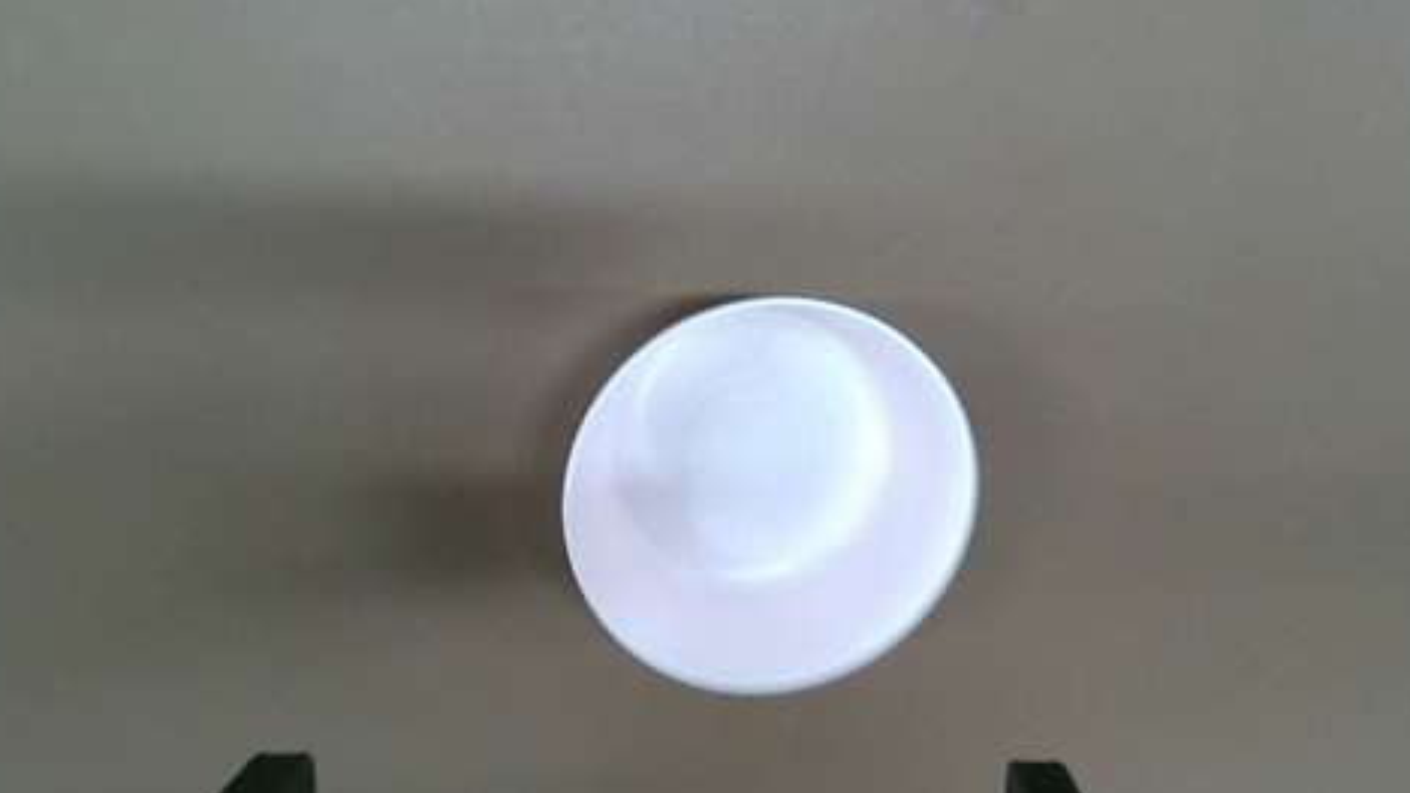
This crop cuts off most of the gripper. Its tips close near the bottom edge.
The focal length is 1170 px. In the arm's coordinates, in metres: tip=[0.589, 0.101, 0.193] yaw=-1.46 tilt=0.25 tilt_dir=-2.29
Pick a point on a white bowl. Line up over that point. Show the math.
White bowl: pixel (772, 465)
Spot straight below the gripper: (587, 364)
Offset right in the picture ≈ 0.057 m
Offset up in the picture ≈ -0.039 m
Picture right, in the arm's axes = (cos(yaw), sin(yaw)) = (cos(-1.46), sin(-1.46)) = (0.111, -0.994)
Picture up, in the arm's axes = (-sin(yaw), cos(yaw)) = (0.994, 0.111)
Move = offset right * picture right + offset up * picture up = 0.057 * (0.111, -0.994) + (-0.039) * (0.994, 0.111) = (-0.032, -0.061) m
Target = tip + move = (0.589, 0.101) + (-0.032, -0.061) = (0.557, 0.040) m
Length of the move = sqrt((-0.032)^2 + (-0.061)^2) = 0.069 m
Lined up before the move (within 0.02 m)? 0.069 >= 0.02, so no
